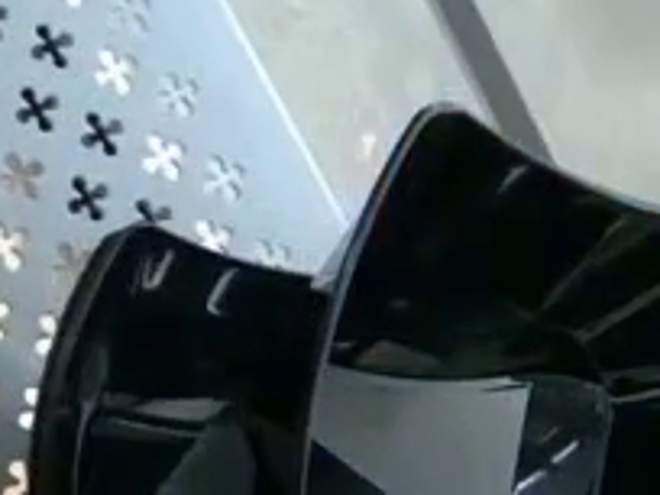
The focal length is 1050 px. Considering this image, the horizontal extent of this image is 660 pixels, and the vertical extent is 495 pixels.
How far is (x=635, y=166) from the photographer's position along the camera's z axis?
5.654ft

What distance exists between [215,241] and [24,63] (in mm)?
42

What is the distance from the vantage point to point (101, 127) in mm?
167

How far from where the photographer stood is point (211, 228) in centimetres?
17.6

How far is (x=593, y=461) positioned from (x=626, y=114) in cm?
162.9

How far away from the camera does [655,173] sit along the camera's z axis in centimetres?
174.5

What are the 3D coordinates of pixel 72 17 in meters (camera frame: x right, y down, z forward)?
(-0.042, -0.037, 0.168)

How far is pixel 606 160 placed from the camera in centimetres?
168.7

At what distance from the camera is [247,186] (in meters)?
0.18

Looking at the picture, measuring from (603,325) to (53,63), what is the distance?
0.305ft

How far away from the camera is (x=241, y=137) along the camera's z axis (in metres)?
0.18

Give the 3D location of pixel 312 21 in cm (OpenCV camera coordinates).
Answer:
(-2.9, -29.3, 140.1)

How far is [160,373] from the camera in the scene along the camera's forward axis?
127 mm

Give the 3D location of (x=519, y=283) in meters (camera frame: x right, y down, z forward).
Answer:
(0.026, 0.005, 0.153)

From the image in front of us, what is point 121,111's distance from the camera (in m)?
0.17
